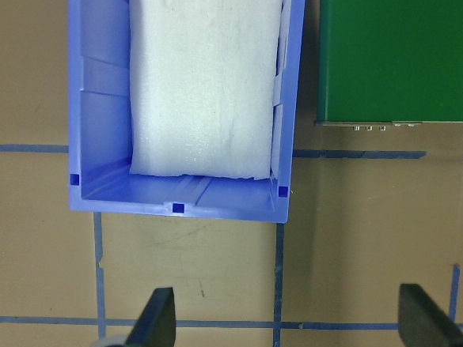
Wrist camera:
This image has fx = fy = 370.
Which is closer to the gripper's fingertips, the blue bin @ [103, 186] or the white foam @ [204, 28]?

The blue bin.

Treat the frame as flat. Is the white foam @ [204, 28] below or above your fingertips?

Above.

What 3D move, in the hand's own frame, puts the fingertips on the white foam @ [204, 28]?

Left by 2.8 inches, up by 7.1 inches, forward by 10.9 inches.

